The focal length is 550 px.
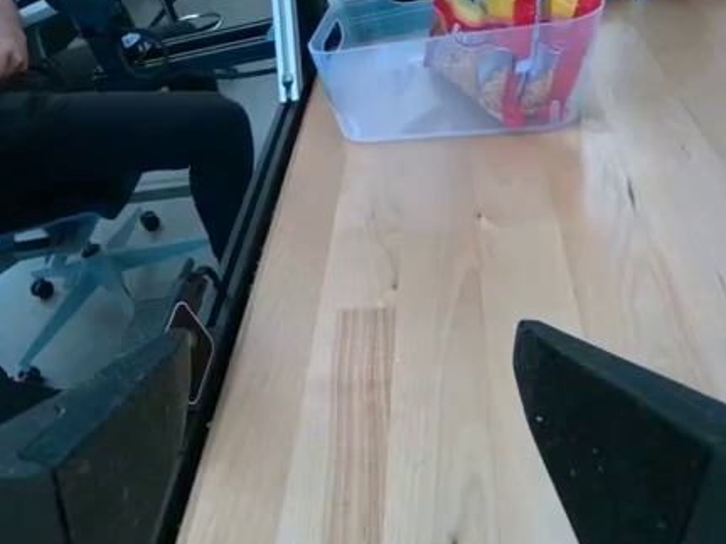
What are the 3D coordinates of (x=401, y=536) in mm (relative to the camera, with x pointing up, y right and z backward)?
(-109, 15, -228)

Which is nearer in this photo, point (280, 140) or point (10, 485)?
point (10, 485)

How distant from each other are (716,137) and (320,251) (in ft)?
0.857

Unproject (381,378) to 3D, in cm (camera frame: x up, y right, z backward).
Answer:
(-5.5, 0.8, -28.7)

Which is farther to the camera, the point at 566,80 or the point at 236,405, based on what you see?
the point at 566,80

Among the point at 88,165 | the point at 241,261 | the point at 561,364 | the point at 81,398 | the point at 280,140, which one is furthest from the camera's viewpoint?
the point at 88,165

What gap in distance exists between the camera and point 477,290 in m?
0.317

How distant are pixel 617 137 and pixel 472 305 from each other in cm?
17.6

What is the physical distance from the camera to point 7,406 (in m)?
0.622

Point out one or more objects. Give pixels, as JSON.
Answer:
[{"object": "clear tray", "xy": [467, 86]}]

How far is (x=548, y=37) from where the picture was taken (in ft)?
1.205

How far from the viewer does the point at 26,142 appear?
0.911m

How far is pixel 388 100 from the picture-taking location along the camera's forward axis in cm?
41.6

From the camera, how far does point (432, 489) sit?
24.1cm

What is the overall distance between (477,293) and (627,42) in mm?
301

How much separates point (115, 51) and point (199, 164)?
1.400ft

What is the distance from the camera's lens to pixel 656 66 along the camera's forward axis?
0.444 metres

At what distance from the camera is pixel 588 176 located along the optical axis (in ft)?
1.208
